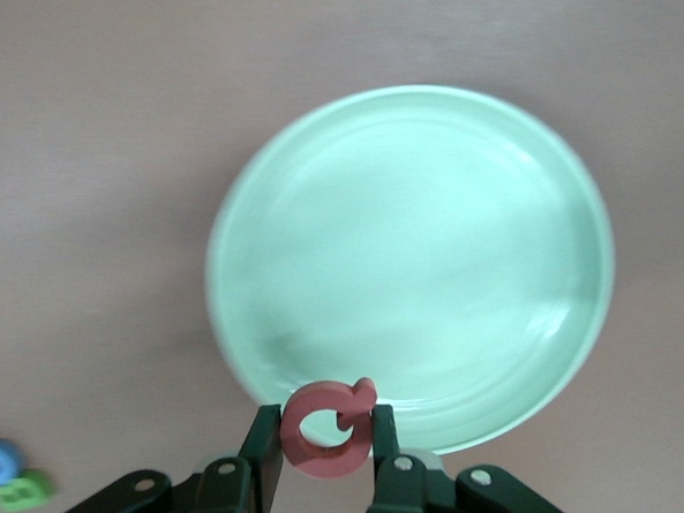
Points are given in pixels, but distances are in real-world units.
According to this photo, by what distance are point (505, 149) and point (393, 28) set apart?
7.7 centimetres

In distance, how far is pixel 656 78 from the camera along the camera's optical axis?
0.21 metres

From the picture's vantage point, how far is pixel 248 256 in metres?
0.23

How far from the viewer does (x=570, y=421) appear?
26.8 cm

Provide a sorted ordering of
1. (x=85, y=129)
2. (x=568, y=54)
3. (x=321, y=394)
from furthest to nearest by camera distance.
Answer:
(x=85, y=129) > (x=568, y=54) > (x=321, y=394)

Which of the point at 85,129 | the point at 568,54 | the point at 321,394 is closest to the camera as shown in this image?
the point at 321,394

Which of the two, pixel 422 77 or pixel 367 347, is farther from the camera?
pixel 367 347

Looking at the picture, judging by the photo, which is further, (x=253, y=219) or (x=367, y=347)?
(x=367, y=347)

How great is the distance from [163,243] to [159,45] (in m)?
0.10

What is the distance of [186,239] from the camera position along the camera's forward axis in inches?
9.55

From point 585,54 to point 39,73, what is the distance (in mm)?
261

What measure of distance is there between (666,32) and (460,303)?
0.522 ft

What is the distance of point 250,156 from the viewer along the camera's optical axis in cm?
22.8

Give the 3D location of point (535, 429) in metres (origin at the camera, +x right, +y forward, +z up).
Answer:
(0.120, 0.270, -0.108)

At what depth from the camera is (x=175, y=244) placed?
0.800 ft

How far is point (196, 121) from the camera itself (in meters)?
0.22

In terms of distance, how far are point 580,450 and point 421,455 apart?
180 mm

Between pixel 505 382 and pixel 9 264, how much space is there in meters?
0.29

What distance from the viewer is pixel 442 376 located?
0.25 metres

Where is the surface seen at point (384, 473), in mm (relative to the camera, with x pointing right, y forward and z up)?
(11, 112, -55)

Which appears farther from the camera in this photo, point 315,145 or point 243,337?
point 243,337

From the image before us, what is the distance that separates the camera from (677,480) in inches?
10.94

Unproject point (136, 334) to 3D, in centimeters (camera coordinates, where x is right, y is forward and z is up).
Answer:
(-12.0, 26.2, -4.6)
